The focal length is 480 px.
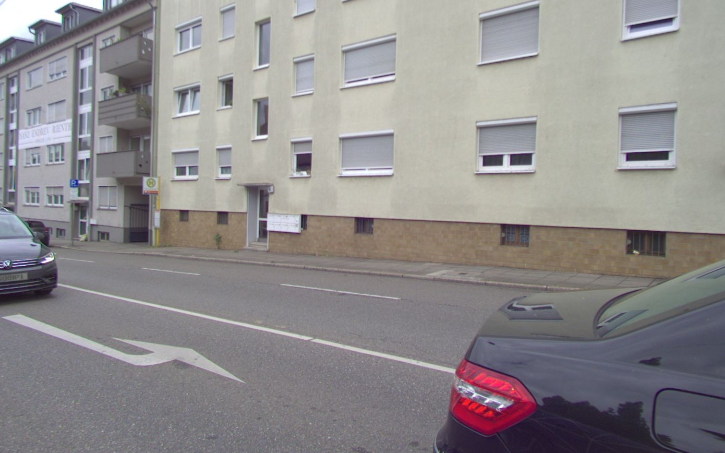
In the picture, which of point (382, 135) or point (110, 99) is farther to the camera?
point (110, 99)

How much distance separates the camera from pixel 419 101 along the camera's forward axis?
14226mm

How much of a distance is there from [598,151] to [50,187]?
3323 centimetres

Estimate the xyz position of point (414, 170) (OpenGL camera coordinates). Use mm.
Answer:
(1544, 1645, -14362)

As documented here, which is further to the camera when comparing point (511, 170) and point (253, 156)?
point (253, 156)

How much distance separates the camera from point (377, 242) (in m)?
15.3

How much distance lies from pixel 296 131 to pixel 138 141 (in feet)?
45.9

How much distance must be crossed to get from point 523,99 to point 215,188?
43.2 feet

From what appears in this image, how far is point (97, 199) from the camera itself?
27121 mm

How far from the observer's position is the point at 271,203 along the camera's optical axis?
18.1 m

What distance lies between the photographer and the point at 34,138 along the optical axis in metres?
33.1

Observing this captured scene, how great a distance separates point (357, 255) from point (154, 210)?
1248 cm

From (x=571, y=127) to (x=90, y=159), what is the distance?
26.6m

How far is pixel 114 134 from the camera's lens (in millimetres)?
25797

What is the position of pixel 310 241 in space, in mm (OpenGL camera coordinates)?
(-1865, -518, -17037)

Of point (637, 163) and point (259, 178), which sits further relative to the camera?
point (259, 178)

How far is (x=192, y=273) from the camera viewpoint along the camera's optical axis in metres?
12.7

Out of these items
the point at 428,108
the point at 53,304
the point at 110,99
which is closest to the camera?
the point at 53,304

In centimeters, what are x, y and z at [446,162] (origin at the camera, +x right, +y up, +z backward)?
(239, 177, -1373)

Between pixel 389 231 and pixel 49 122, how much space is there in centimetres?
2869

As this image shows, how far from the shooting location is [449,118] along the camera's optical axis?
13668mm

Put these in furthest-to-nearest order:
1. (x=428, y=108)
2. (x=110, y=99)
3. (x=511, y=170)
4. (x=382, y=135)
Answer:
(x=110, y=99) > (x=382, y=135) > (x=428, y=108) > (x=511, y=170)

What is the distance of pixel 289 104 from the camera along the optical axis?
1746 centimetres
